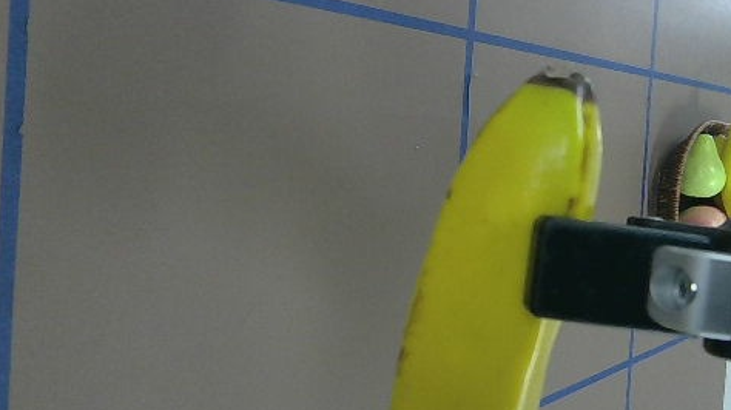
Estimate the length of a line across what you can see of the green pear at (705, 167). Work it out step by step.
Actual size ≈ 8.6 cm
Endpoints: (702, 196), (710, 136)
Size in pixels = √((710 - 702)² + (196 - 136)²) = 61 px
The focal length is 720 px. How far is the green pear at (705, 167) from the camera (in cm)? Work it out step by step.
Depth = focal length × actual size / size in pixels = 720 × 8.6 / 61 = 101.5 cm
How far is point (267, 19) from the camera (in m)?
0.505
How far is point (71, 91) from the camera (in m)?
0.410
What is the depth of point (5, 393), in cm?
39.4
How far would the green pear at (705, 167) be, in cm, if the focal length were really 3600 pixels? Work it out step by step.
Depth = focal length × actual size / size in pixels = 3600 × 8.6 / 61 = 507.5 cm
